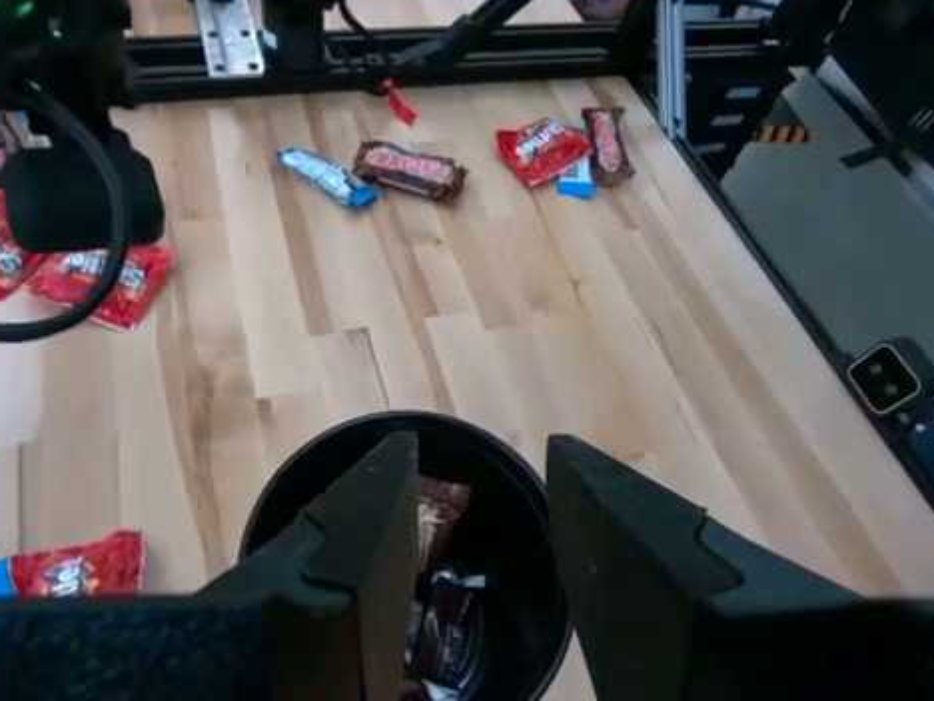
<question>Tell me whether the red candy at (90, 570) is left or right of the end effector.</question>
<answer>It's left for the red candy at (90, 570).</answer>
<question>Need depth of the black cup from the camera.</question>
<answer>Depth: 35.6 centimeters.</answer>
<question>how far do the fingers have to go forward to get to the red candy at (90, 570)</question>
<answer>Still 18.8 centimeters.</answer>
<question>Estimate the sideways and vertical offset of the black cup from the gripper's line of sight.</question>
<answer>Just 2.8 centimeters right and 17.0 centimeters down.</answer>
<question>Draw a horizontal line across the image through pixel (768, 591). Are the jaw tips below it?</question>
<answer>No.</answer>
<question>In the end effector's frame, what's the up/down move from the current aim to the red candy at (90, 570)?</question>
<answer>Around 17.6 centimeters down, I think.</answer>
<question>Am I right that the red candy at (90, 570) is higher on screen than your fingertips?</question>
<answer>No.</answer>
